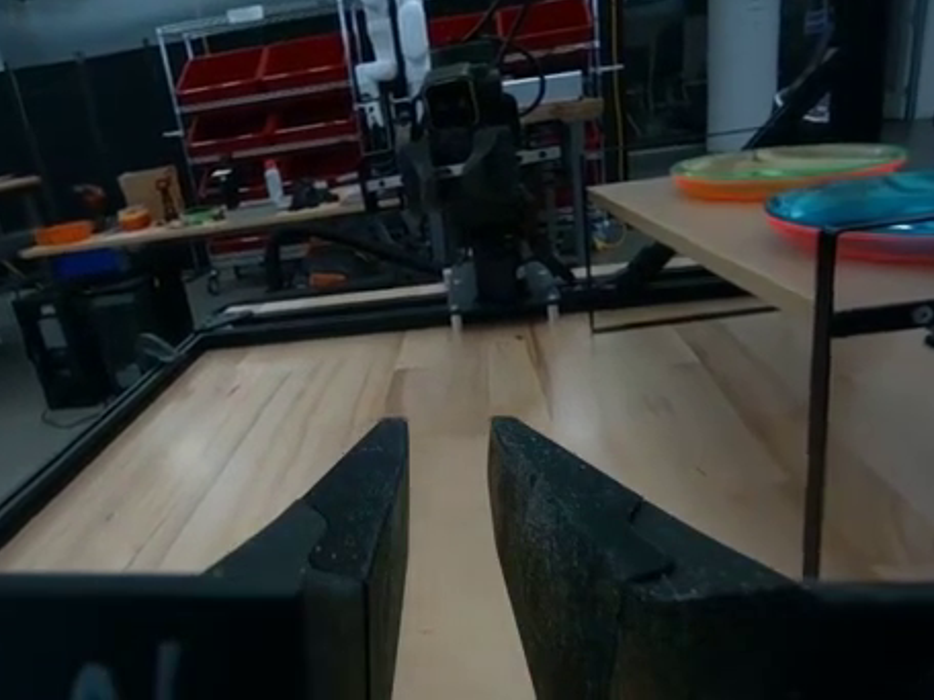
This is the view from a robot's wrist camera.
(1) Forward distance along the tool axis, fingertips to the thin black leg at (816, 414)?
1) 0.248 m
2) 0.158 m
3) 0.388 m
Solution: 2
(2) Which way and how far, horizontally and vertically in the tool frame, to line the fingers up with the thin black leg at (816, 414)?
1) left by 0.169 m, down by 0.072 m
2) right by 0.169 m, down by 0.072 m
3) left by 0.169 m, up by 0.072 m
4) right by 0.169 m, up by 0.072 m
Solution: 2
